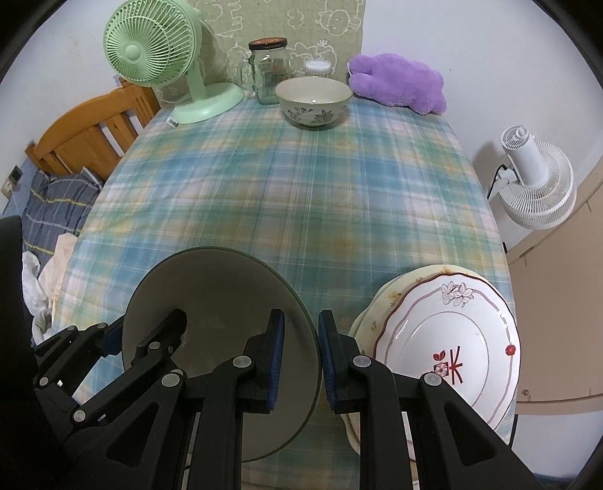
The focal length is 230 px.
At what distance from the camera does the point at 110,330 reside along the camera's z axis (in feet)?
0.349

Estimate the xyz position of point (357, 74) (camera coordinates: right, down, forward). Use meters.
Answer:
(0.124, -0.396, 0.375)

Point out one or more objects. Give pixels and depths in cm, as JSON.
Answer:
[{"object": "cloth", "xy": [302, 196], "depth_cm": 29.3}]

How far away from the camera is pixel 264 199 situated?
0.960 feet

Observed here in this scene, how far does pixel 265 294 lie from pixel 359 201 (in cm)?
21.2

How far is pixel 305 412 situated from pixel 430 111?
1.982 ft

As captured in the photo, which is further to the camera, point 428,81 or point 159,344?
point 428,81

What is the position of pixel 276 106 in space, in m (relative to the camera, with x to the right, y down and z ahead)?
(-0.048, -0.309, 0.400)

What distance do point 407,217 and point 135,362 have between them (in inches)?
12.35

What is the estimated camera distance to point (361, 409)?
0.212ft

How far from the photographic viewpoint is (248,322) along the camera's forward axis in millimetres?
132

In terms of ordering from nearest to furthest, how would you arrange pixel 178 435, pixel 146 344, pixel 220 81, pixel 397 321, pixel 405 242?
pixel 178 435
pixel 146 344
pixel 397 321
pixel 405 242
pixel 220 81

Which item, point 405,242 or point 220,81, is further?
point 220,81

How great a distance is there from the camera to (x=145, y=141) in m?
0.380

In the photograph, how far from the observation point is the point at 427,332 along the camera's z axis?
0.189m

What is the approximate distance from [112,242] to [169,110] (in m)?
0.388

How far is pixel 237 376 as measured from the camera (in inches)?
2.72

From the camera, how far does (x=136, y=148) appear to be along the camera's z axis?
372 millimetres
